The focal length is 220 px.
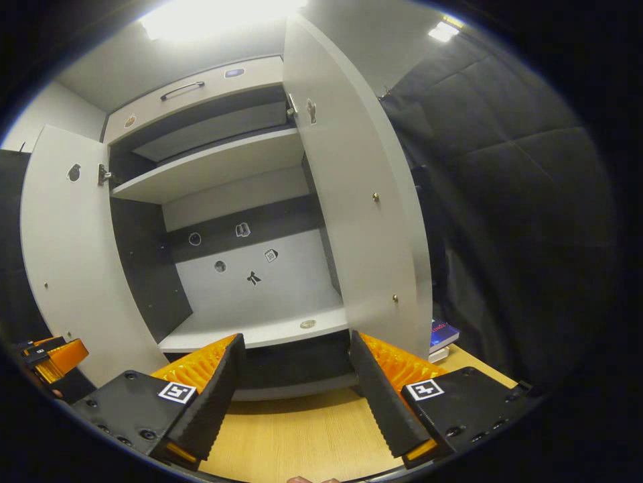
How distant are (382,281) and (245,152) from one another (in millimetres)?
363

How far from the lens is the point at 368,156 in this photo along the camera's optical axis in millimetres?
156

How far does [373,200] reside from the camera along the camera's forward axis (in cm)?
17.6

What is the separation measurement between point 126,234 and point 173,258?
0.214 metres

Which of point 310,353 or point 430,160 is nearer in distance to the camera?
point 310,353

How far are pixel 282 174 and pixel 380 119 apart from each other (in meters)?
0.487

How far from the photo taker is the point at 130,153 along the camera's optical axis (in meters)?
0.355

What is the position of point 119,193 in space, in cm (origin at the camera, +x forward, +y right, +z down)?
(31.2, -45.0, -13.0)

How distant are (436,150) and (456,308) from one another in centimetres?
83.7

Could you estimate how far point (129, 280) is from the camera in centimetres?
33.6

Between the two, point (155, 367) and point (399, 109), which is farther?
point (399, 109)

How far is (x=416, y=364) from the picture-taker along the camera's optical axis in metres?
0.091

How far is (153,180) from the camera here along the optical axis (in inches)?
13.20

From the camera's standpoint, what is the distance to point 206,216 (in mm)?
556

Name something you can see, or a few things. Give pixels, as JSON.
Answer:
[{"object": "handle", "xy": [181, 90]}]

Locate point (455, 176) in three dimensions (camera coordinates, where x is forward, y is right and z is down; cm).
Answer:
(73.4, 56.4, -30.6)

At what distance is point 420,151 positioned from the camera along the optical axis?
86.9 centimetres

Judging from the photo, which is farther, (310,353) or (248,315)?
(248,315)
